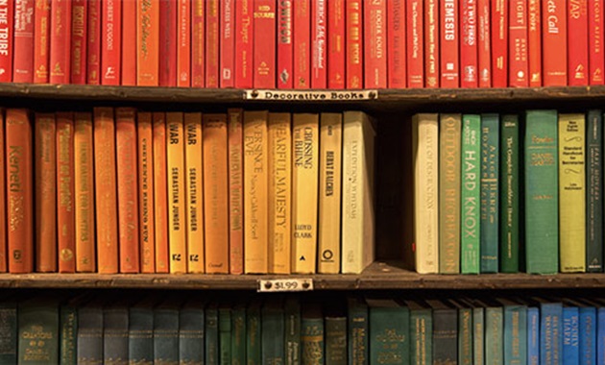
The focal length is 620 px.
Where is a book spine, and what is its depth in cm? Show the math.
Position in the image: (105, 190)
Edge pixels: (103, 108), (108, 273)
Size in pixels = √((108 − 103)² + (273 − 108)²) = 165 px
Real size ≈ 24.0 cm
Depth = focal length × real size / size in pixels = 620 × 24.0 / 165 = 90.2 cm
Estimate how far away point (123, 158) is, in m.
0.893
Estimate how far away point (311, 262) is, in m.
0.905
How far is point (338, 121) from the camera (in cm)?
90.3
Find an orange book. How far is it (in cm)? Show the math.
Position in the image: (127, 188)
Edge pixels: (125, 108), (129, 273)
Size in pixels = √((129 − 125)² + (273 − 108)²) = 165 px
Real size ≈ 24.0 cm
Depth = focal length × real size / size in pixels = 620 × 24.0 / 165 = 90.2 cm
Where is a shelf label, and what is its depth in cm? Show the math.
Position in the image: (311, 95)
Edge pixels: (244, 95), (377, 95)
Size in pixels = 377 − 244 = 133 px
Real size ≈ 18.9 cm
Depth = focal length × real size / size in pixels = 620 × 18.9 / 133 = 88.1 cm
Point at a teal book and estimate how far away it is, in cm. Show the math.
Position in the image: (542, 191)
Edge pixels: (542, 110), (542, 272)
Size in pixels = 272 − 110 = 162 px
Real size ≈ 23.3 cm
Depth = focal length × real size / size in pixels = 620 × 23.3 / 162 = 89.2 cm
